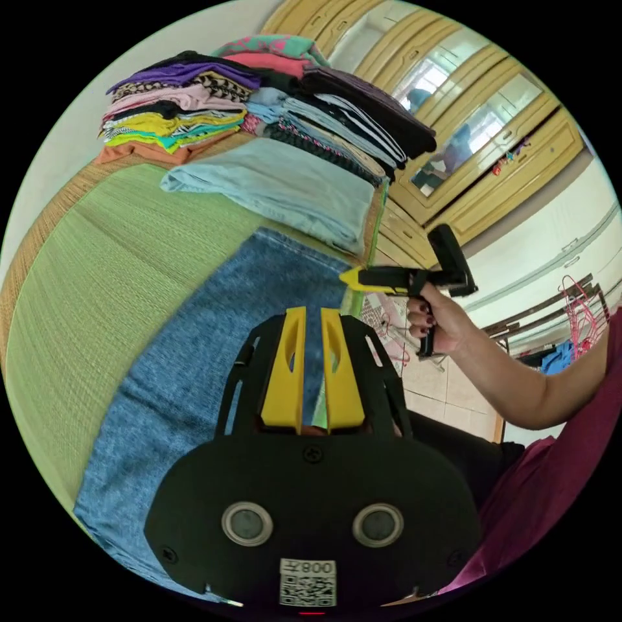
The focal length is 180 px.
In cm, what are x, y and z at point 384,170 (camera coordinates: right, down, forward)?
(40.7, -83.5, 79.2)

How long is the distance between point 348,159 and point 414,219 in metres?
1.35

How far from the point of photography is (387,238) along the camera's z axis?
2120 millimetres

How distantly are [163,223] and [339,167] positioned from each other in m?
0.80

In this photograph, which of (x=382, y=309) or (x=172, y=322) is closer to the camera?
(x=172, y=322)

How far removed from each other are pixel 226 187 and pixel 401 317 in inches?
91.77

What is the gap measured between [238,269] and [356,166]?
91.7 cm

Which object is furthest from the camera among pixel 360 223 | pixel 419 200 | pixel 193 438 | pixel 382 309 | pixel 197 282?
pixel 382 309

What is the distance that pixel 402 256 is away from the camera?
2289 millimetres

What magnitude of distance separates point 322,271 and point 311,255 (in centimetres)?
5.7

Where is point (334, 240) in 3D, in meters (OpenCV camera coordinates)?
(0.073, -0.257, 0.581)

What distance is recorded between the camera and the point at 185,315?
14.61 inches

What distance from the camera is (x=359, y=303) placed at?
1.720 feet

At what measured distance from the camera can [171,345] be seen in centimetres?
33.9

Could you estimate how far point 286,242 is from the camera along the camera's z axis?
49.9cm

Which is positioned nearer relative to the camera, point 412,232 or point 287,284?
point 287,284

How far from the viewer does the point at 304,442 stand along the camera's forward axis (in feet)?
0.17

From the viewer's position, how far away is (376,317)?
6.717 ft

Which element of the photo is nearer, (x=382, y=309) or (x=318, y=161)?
(x=318, y=161)

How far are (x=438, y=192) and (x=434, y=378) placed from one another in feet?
7.56

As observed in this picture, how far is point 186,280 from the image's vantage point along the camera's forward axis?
40.0 centimetres

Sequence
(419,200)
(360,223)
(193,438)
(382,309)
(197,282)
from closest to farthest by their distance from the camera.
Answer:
(193,438) < (197,282) < (360,223) < (419,200) < (382,309)

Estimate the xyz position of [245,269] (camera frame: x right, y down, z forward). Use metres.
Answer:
(-0.174, -0.125, 0.447)
